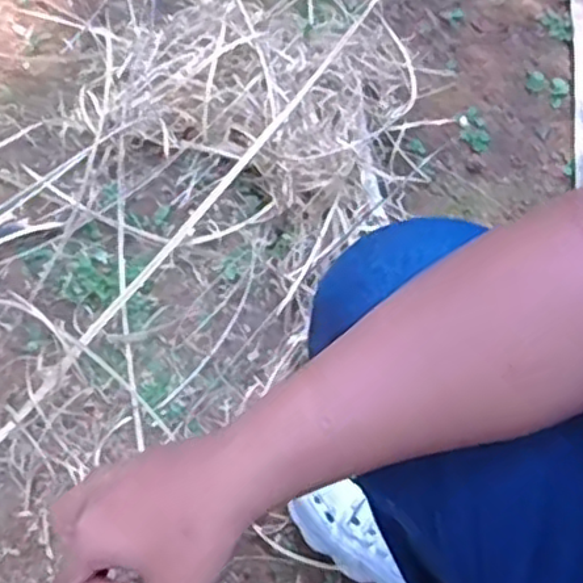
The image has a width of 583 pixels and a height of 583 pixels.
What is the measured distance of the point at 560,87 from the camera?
3.385ft

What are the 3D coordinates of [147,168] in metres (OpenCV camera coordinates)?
(-0.171, -0.146, 0.935)

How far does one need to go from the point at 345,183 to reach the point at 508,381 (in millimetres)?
567

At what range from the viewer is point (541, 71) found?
1041mm

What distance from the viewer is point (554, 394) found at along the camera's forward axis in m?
0.343

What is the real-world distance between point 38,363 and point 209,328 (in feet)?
0.597

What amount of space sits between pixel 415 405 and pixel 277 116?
1.947ft

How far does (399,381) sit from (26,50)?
2.807 feet

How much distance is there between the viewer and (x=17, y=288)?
2.846 ft

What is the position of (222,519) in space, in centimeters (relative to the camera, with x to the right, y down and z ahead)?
(-3.3, 10.9, 37.5)

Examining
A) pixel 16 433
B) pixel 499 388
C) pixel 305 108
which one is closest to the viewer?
pixel 499 388

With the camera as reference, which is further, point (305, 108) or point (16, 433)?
point (305, 108)

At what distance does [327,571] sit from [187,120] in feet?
1.702

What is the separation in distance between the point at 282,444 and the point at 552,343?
128 mm

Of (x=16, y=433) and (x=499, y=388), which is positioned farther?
(x=16, y=433)

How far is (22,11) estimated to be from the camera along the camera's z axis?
41.51 inches

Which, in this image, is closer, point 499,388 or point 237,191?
point 499,388

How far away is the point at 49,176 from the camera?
36.13 inches

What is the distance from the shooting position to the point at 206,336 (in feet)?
2.816

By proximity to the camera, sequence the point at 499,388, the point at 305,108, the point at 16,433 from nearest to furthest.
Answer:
the point at 499,388
the point at 16,433
the point at 305,108

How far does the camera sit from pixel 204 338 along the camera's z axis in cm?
85.8

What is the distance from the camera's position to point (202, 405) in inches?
32.72

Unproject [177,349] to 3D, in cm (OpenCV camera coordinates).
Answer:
(-12.3, 6.3, 85.0)
